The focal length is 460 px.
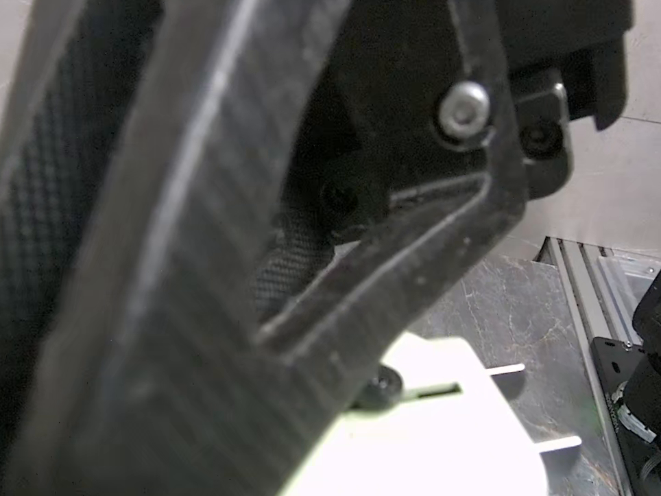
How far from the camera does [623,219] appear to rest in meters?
0.660

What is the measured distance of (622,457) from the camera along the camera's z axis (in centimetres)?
38.8

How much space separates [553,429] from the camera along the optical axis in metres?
0.408

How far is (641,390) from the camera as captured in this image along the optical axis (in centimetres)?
39.0

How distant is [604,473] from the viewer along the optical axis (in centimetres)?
37.4

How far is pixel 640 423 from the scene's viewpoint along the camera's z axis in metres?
0.394

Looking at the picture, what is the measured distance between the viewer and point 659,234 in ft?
2.157

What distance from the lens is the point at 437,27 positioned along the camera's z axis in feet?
0.211

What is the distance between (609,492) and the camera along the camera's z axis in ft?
1.181
